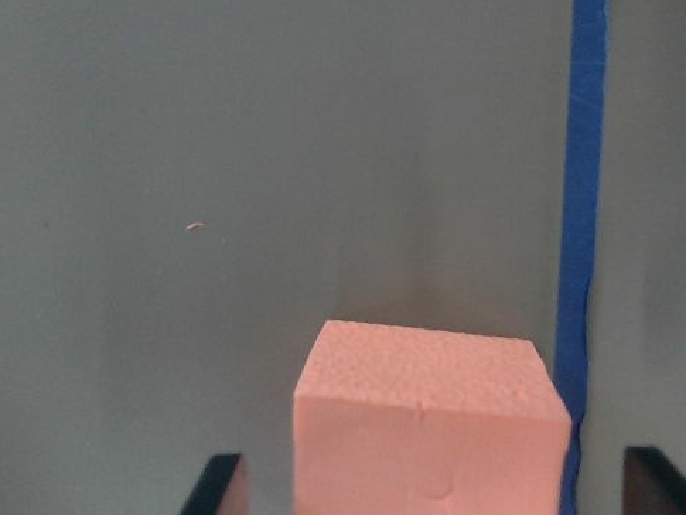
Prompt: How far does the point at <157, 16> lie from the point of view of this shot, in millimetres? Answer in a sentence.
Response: The z-distance from the camera to the point at <157, 16> is 188mm.

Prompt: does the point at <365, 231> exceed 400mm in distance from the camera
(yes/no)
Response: No

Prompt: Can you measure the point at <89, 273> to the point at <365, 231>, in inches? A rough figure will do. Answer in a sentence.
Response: The distance of the point at <89, 273> from the point at <365, 231> is about 3in.

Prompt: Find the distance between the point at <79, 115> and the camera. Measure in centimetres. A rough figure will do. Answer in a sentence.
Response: The point at <79, 115> lies at roughly 19cm from the camera.

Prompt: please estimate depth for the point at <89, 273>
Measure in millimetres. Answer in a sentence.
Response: The range from the camera to the point at <89, 273> is 202mm.

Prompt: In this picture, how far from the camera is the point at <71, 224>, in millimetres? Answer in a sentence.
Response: From the viewpoint of this photo, the point at <71, 224> is 200mm away.

